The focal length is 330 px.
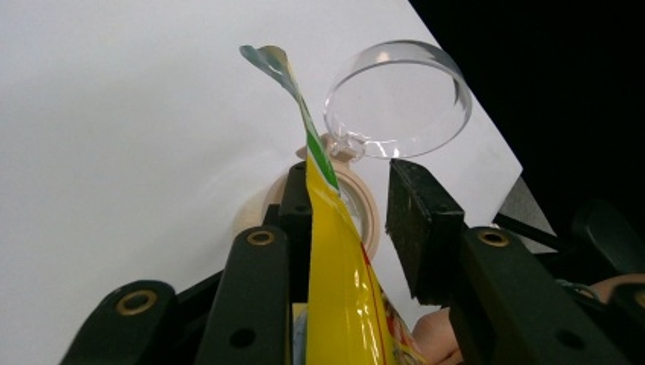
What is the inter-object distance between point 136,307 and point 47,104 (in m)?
0.246

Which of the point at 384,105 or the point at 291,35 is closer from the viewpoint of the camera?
the point at 384,105

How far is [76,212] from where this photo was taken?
8.76 inches

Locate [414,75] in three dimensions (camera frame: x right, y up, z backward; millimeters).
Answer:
(51, 59, -181)

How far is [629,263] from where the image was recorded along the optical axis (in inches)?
14.86

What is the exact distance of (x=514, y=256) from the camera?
0.224 feet

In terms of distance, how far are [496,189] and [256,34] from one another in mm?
365

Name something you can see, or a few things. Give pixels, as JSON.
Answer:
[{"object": "tan ring", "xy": [364, 199]}, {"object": "bag", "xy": [343, 289]}]

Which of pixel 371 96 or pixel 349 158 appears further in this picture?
pixel 349 158

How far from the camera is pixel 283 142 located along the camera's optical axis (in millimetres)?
312

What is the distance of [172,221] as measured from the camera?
0.250 metres

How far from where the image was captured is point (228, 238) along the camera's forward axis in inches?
10.55

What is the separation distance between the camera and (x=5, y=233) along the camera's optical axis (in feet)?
0.666

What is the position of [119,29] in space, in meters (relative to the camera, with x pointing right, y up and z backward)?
(-0.164, 0.123, -0.264)

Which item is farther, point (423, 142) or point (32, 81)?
point (32, 81)

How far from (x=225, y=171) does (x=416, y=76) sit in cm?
17.2

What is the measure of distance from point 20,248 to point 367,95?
23.5cm

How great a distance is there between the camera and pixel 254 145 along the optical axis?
0.975ft
